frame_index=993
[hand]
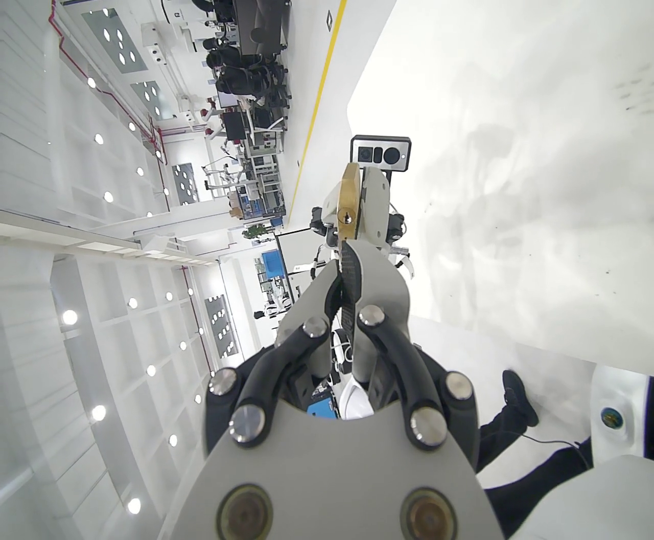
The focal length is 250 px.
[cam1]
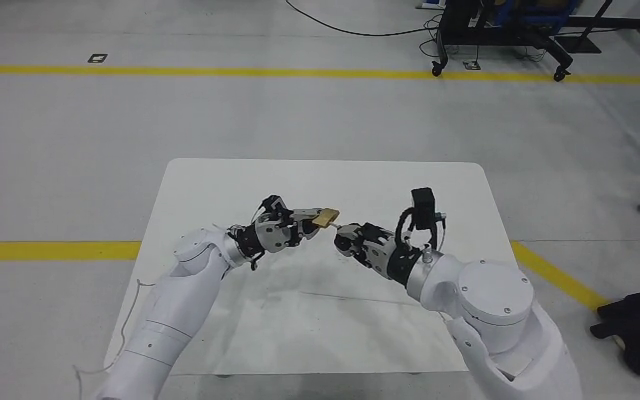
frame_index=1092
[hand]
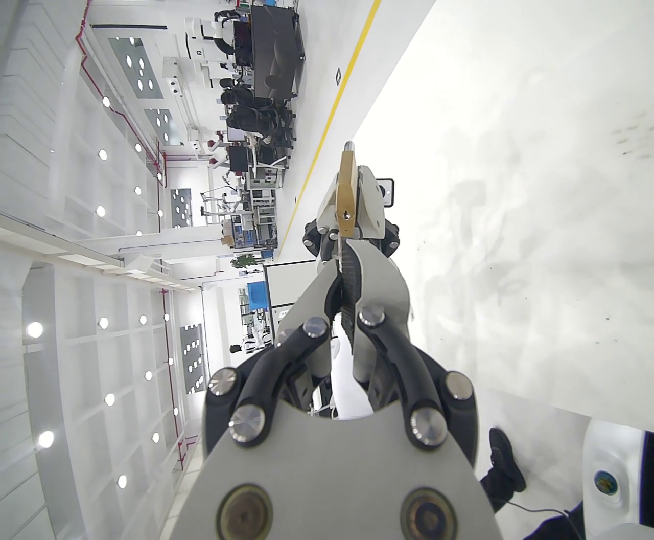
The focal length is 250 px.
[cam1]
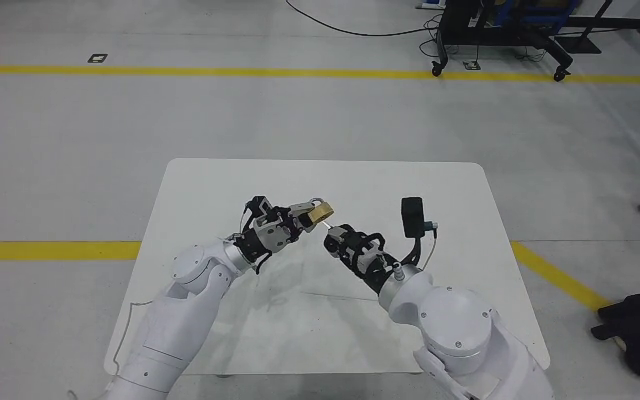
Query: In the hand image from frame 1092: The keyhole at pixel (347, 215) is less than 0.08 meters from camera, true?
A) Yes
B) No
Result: B) No
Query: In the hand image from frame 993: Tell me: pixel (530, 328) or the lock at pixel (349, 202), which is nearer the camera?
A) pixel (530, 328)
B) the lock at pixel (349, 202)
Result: B) the lock at pixel (349, 202)
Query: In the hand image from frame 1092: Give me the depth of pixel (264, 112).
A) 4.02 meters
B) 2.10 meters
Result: A) 4.02 meters
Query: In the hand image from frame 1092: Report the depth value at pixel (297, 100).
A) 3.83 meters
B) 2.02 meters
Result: A) 3.83 meters
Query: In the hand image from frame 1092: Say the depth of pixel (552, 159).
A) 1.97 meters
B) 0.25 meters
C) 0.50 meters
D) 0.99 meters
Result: B) 0.25 meters
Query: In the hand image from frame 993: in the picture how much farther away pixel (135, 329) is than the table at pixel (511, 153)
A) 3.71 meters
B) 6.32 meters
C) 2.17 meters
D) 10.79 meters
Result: A) 3.71 meters
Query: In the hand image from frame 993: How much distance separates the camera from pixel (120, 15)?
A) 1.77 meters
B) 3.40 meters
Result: B) 3.40 meters
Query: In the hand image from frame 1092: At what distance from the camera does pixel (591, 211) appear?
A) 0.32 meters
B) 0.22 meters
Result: B) 0.22 meters
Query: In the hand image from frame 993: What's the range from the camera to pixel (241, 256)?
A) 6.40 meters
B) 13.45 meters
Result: A) 6.40 meters
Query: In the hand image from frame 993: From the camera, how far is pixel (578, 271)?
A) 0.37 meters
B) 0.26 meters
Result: B) 0.26 meters
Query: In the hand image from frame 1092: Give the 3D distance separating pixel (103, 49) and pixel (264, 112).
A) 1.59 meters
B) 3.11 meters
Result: B) 3.11 meters
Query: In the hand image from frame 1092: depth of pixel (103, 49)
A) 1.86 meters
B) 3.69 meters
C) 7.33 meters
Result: B) 3.69 meters
